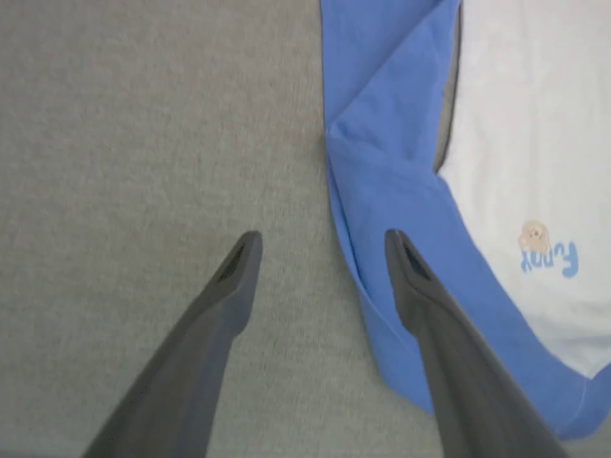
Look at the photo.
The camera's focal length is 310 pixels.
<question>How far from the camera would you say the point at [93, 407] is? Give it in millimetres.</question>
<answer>about 142 millimetres</answer>
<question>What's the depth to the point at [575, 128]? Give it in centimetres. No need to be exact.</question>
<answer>about 24 centimetres</answer>
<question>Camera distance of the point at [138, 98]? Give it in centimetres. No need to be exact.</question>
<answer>about 17 centimetres</answer>
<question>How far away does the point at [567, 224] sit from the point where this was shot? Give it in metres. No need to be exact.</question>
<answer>about 0.22 metres</answer>
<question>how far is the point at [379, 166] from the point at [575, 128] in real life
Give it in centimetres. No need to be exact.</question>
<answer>about 19 centimetres</answer>
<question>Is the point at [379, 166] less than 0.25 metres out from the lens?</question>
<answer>yes</answer>
